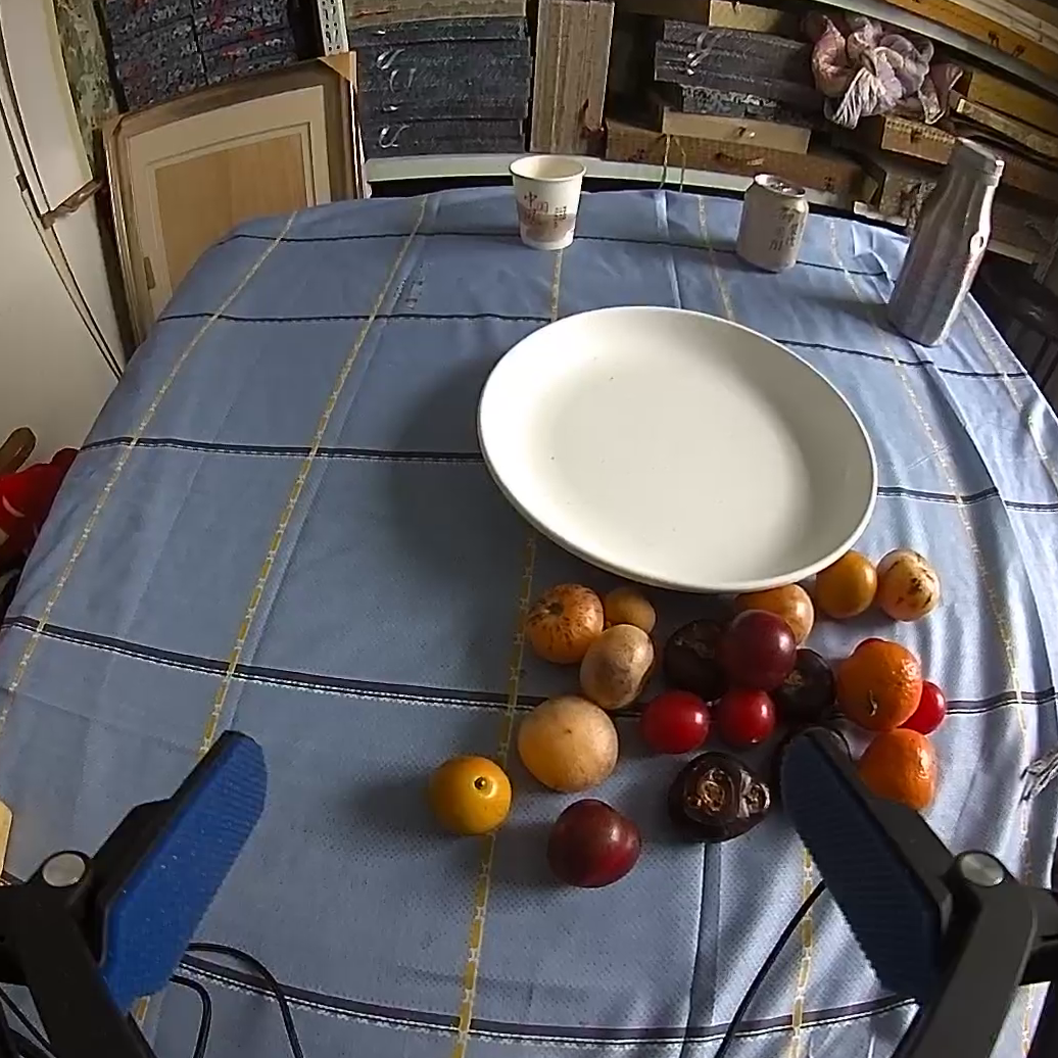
**Tell me if the yellow fruit at x=467, y=789 would slide into a 23 millimeters opening without touching the sides. Answer yes or no.**
No

**Who's farther from the camera here, the blue cloth at x=279, y=545 or the small orange at x=880, y=679? Use a full sentence.**
Of the blue cloth at x=279, y=545 and the small orange at x=880, y=679, the one farther from the camera is the blue cloth.

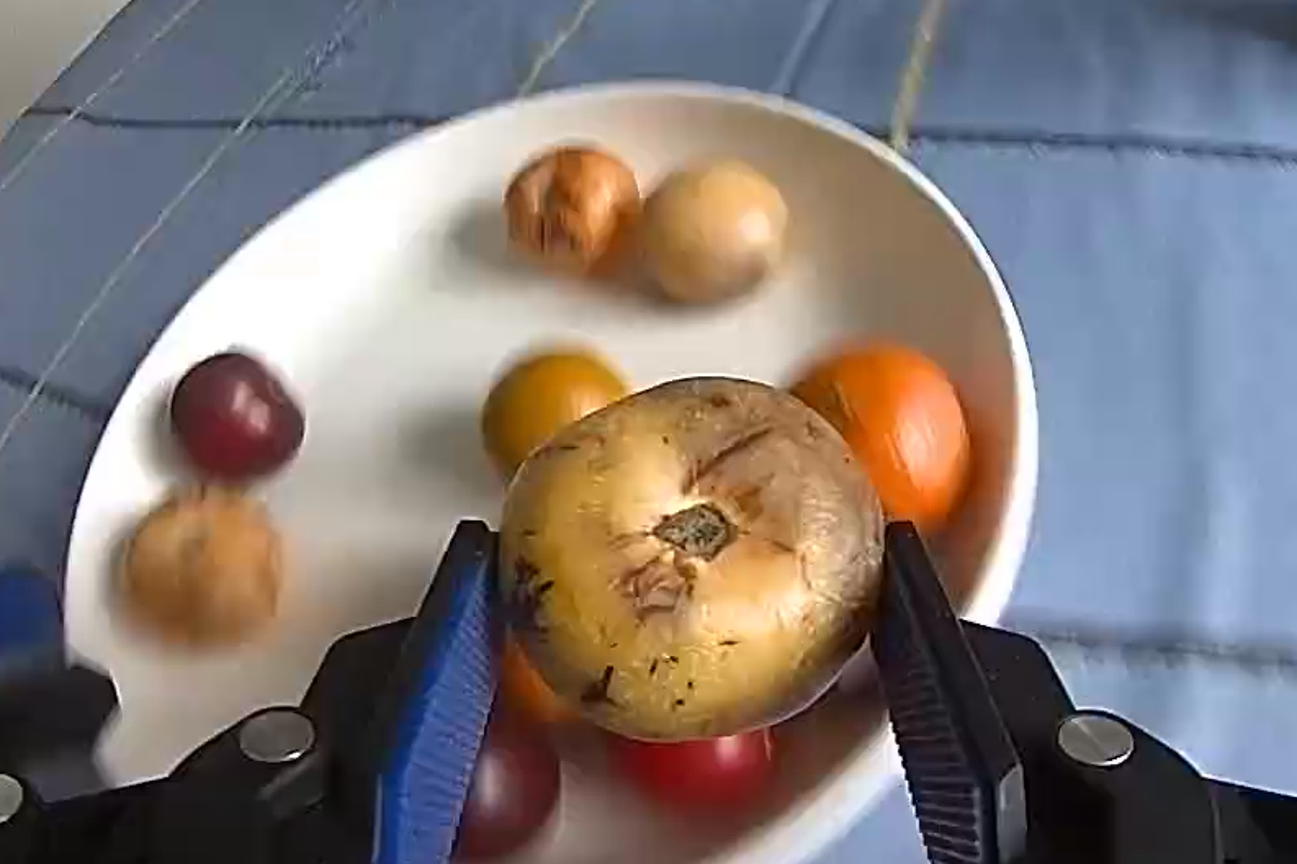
**Tell me if the large yellow-brown fruit at x=699, y=532 would slide into a 30 millimeters opening without touching the sides. Answer yes or no.**
No

**Who's farther from the camera here, the white oval plate or the large yellow-brown fruit at x=699, y=532? Use a full sentence.**
Of the white oval plate and the large yellow-brown fruit at x=699, y=532, the one farther from the camera is the white oval plate.

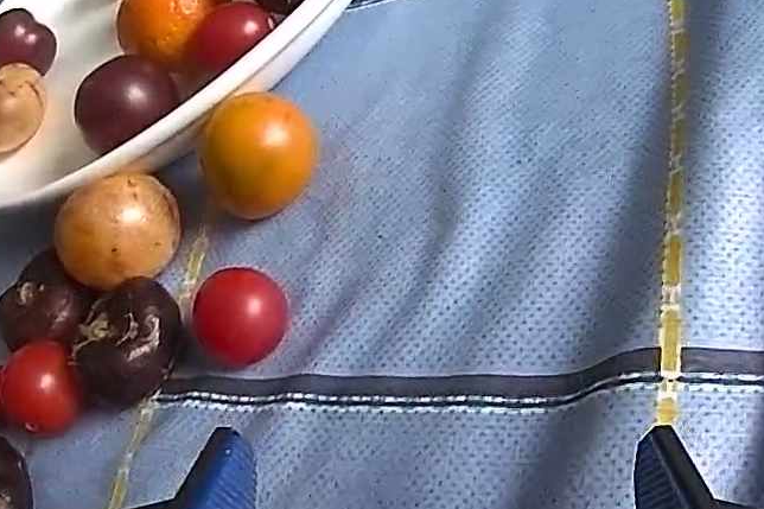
**Tell me if the orange fruit at x=255, y=144 would slide into a 67 millimeters opening without touching the sides. Answer yes or no.**
Yes

